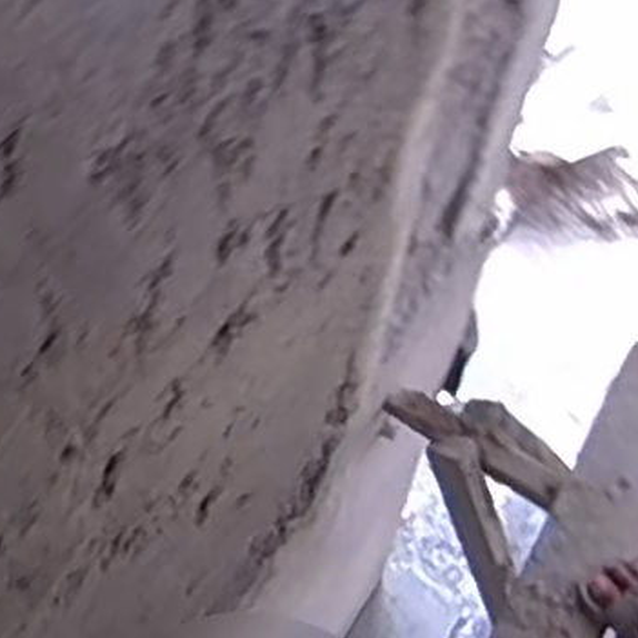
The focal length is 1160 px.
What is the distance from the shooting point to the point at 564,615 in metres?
1.43

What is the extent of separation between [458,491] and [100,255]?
1.18 meters

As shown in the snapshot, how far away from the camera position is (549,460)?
169.1cm

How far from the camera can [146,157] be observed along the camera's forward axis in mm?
509

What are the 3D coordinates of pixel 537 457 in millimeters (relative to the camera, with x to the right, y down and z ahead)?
(307, 196, 1659)

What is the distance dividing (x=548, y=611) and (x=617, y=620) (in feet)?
0.27

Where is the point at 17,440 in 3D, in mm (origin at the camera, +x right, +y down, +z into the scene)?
(-145, 59, 548)

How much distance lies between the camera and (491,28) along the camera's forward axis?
42.07 inches

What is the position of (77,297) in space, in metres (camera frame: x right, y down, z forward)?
(-0.110, -0.010, 0.520)

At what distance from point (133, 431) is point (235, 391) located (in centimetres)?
17.8

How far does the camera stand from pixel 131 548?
826 mm

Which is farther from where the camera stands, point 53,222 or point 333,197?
point 333,197

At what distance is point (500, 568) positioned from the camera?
5.629 ft

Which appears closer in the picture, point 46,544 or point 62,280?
point 62,280

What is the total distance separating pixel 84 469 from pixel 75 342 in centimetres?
13.1

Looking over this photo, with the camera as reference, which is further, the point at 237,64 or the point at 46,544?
the point at 46,544

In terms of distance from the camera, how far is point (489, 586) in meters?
1.73

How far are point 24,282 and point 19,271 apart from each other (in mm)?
13

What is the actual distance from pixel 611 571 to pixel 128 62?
1.15 m

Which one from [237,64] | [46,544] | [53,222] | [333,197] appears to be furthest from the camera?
[333,197]

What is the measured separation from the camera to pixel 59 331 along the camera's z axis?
1.729ft

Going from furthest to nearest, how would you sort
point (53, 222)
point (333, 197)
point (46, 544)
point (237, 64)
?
point (333, 197) > point (46, 544) > point (237, 64) > point (53, 222)

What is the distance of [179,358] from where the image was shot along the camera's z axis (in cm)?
70.7
